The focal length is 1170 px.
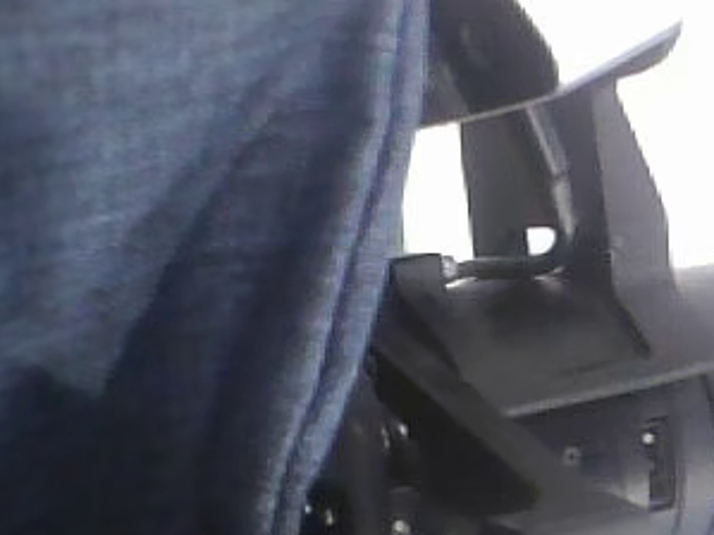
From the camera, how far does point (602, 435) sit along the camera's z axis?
0.19 metres

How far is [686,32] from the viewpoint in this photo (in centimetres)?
50.7

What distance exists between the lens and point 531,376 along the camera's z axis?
0.19 metres

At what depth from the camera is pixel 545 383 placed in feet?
0.62

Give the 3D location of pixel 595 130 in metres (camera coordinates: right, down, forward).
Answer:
(0.039, -0.023, 0.202)

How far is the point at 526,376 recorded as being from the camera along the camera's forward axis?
0.19m

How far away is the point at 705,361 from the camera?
200 millimetres

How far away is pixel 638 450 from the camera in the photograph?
0.641 ft

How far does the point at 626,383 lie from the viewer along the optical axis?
0.635 ft

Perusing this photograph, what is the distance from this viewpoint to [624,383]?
0.635ft
